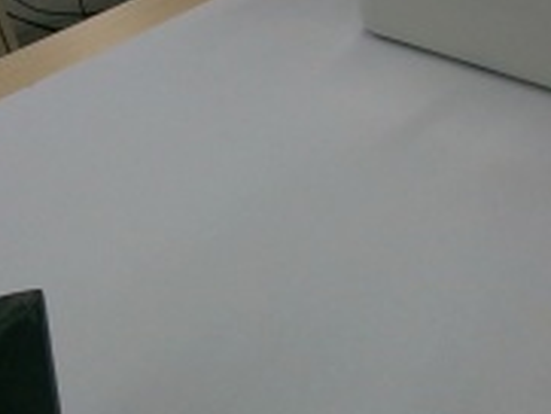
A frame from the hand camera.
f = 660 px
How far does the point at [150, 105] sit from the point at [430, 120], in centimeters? 16.3
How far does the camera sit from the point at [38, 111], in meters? 0.403
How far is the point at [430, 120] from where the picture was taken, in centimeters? 36.5
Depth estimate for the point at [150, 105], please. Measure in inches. 15.8
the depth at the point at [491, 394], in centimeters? 22.4
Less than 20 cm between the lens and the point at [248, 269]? no
